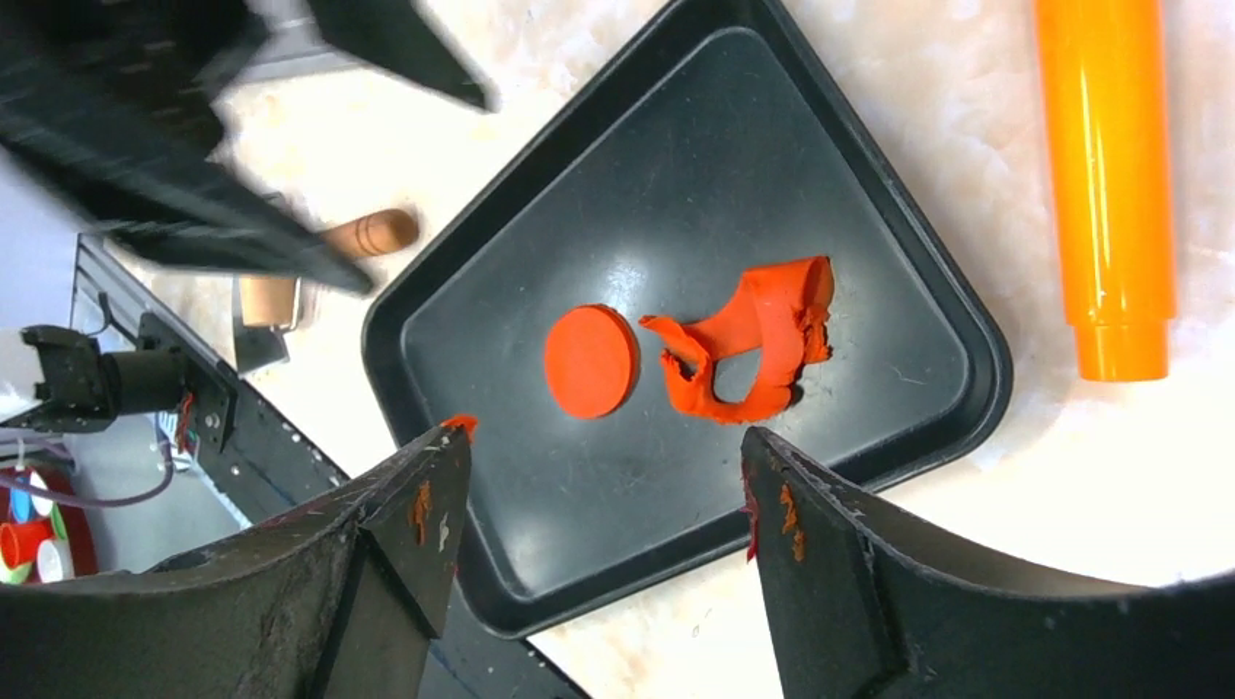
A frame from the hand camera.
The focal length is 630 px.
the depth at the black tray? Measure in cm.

Approx. 31.4 cm.

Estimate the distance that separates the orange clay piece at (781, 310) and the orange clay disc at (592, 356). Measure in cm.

Approx. 11.4 cm.

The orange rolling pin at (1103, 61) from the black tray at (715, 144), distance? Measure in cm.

Approx. 15.6 cm.

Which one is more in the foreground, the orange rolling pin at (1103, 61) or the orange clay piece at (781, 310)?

The orange rolling pin.

